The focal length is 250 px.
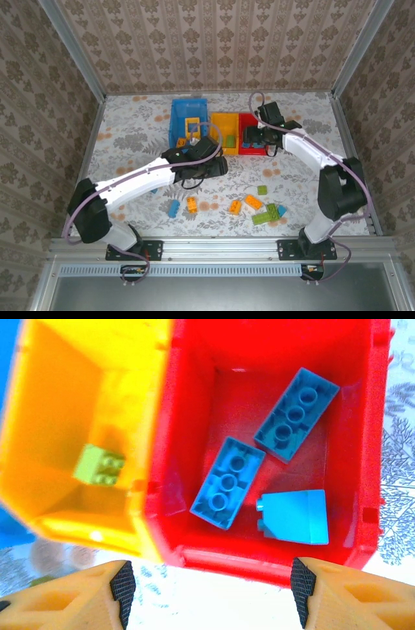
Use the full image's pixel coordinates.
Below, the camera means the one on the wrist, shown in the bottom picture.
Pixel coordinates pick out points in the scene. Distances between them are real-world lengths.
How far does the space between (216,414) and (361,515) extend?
140 millimetres

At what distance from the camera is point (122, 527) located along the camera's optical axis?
7.50 inches

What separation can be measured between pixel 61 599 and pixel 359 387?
0.536 feet

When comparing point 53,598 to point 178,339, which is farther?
point 178,339

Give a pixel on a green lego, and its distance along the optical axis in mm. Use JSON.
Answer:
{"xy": [100, 465], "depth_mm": 210}

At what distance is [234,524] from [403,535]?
0.402 ft

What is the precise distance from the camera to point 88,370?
236 millimetres

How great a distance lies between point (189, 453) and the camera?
7.10 inches

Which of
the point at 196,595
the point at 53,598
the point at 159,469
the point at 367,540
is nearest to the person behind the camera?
the point at 53,598

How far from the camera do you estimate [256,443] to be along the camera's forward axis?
0.637ft

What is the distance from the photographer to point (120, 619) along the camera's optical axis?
0.080 meters

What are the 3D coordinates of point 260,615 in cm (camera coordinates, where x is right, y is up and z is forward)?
(4.0, -11.1, 19.7)

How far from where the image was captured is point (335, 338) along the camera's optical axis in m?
0.160

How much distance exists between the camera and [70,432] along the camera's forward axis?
0.737 ft

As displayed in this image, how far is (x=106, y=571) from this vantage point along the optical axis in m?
0.079

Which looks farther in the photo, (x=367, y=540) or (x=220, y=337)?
(x=220, y=337)

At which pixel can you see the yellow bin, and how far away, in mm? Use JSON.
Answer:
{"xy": [65, 416], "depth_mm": 218}

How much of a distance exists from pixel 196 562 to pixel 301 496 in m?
0.084

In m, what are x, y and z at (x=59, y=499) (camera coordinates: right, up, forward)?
(-0.132, -0.022, 0.221)
